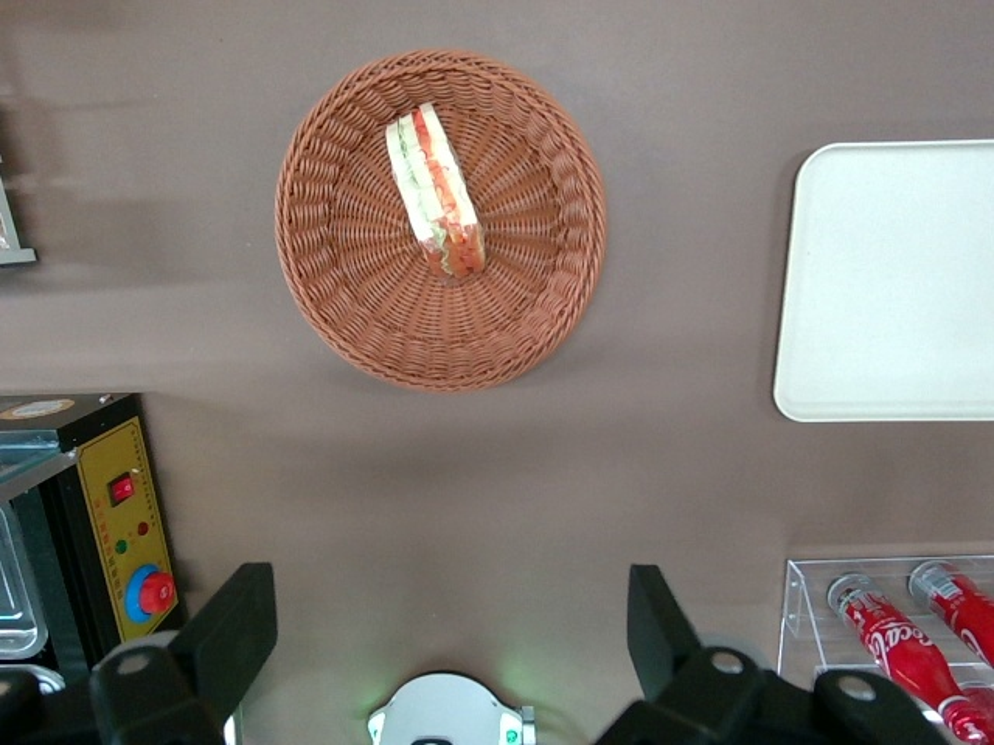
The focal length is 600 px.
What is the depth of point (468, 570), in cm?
68.3
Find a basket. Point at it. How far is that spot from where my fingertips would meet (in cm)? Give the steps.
Where the fingertips would meet: at (456, 573), depth ≈ 16.3 cm
Basket: at (426, 334), depth ≈ 59.8 cm
Forward = object depth − fingertip depth = 59.8 − 16.3 = 43.5 cm
Right of the fingertips ≈ -6.2 cm
Down from the fingertips ≈ -9.8 cm
Total distance = √(forward² + right² + down²) = √(43.5² + (-6.2)² + (-9.8)²) = 45.0 cm
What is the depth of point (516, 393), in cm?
62.5
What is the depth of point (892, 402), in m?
0.608
